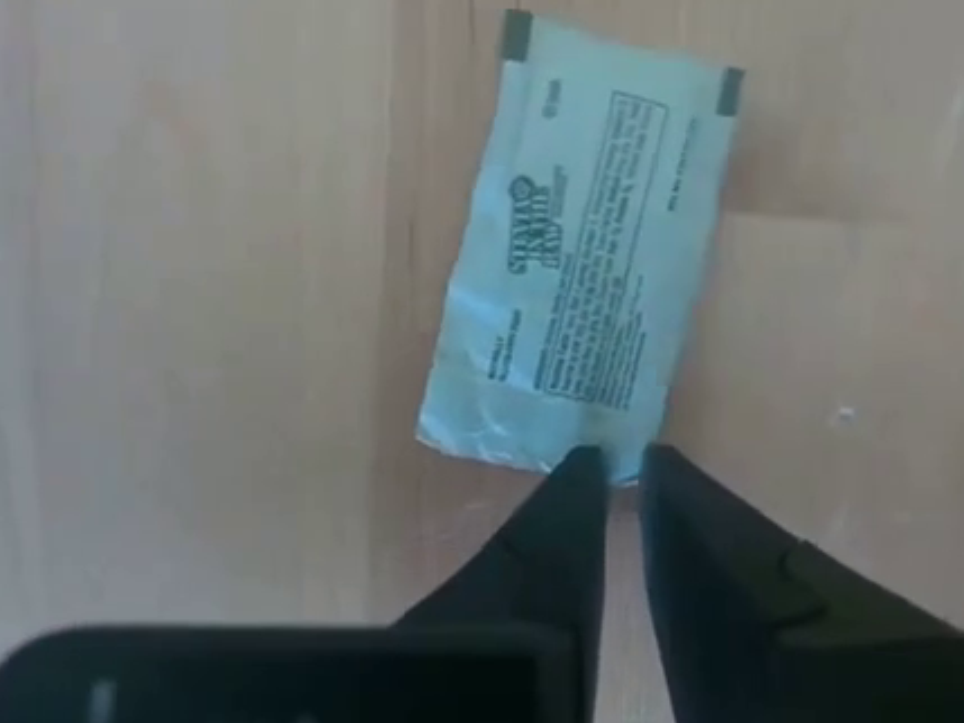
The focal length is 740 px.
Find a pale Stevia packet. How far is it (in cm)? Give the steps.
Location: (576, 279)
Opposite edges: (534, 470), (626, 46)
Size in the image = √((626 − 534)² + (470 − 46)²) = 434 px
Actual size ≈ 5.4 cm
Distance = focal length × actual size / size in the image = 740 × 5.4 / 434 = 9.2 cm
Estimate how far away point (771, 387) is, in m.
0.097
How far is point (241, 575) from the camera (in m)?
0.100
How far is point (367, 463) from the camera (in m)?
0.097
